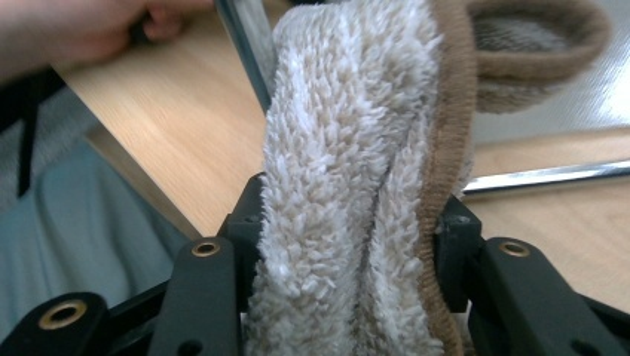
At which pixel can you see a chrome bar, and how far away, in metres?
(551,177), 0.162 metres

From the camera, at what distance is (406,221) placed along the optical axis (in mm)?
71

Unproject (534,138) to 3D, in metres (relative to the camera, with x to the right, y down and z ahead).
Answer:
(0.121, -0.021, 0.176)

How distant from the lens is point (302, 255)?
0.228 feet

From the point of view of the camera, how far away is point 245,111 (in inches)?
8.88

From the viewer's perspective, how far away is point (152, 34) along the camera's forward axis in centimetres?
27.5

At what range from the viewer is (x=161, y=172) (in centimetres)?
20.8

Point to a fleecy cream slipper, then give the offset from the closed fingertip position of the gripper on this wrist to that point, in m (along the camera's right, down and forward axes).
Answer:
(349, 134), offset (-0.001, -0.016, -0.044)

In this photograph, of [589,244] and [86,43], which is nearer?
[589,244]

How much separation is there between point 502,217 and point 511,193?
15 millimetres

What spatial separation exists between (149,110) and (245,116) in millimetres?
81

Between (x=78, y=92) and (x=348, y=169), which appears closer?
(x=348, y=169)

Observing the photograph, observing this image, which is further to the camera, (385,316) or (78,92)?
(78,92)

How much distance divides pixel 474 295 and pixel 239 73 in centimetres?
22.9

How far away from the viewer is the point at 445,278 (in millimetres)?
74

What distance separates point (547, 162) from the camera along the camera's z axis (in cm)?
16.7

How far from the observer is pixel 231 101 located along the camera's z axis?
9.21 inches

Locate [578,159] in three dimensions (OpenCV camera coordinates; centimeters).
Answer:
(13.7, -0.9, 16.5)

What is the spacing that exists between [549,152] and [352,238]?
0.155 meters

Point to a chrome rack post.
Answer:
(247, 45)
